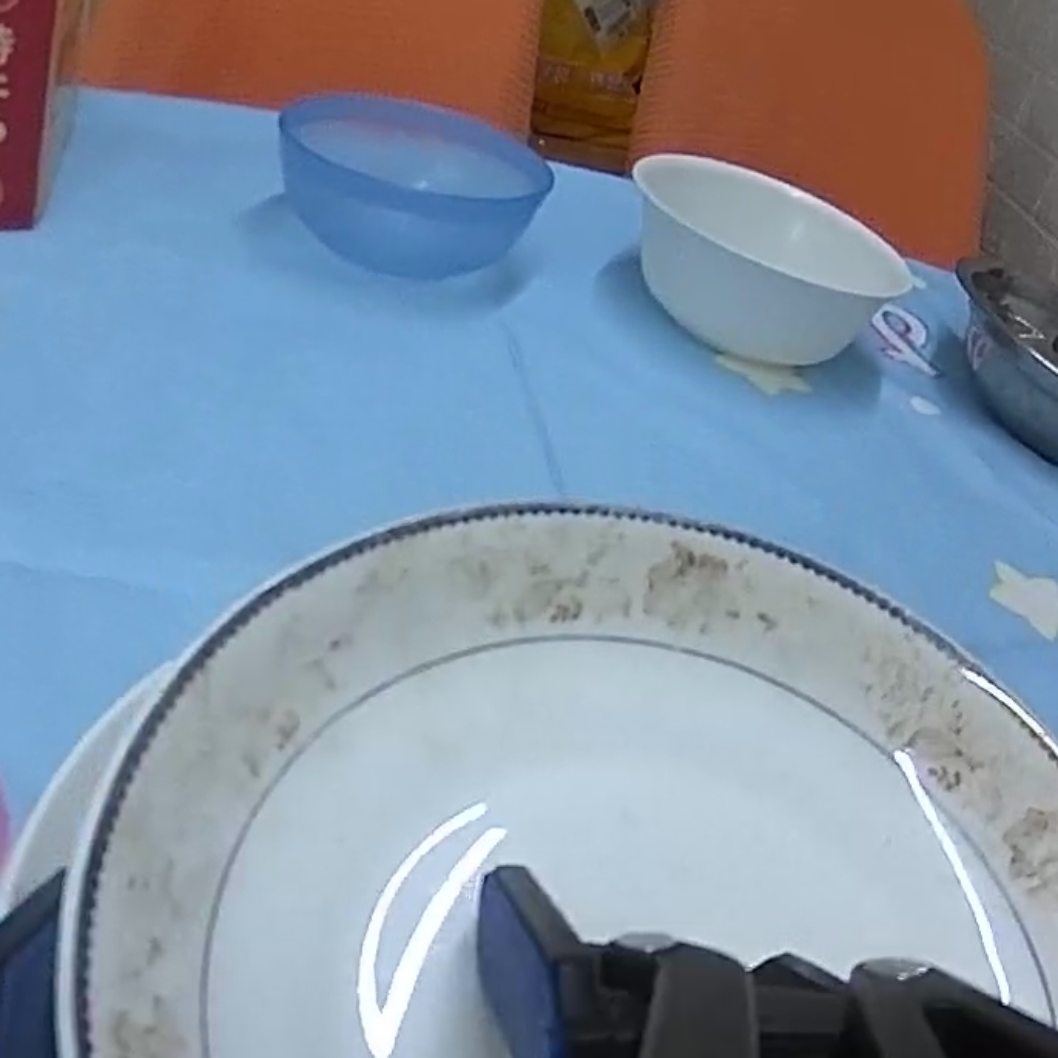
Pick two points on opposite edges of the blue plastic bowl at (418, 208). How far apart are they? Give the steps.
Actual size ≈ 8.7 cm
Opposite edges: (283, 164), (532, 214)
Apparent size = √((532 − 283)² + (214 − 164)²) = 254 px
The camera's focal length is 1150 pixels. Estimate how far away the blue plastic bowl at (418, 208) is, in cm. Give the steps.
Distance = focal length × actual size / apparent size = 1150 × 8.7 / 254 = 39.4 cm
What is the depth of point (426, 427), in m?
0.327
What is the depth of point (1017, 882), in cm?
17.4
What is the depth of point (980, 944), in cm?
17.1
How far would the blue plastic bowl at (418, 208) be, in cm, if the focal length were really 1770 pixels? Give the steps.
Distance = focal length × actual size / apparent size = 1770 × 8.7 / 254 = 60.6 cm
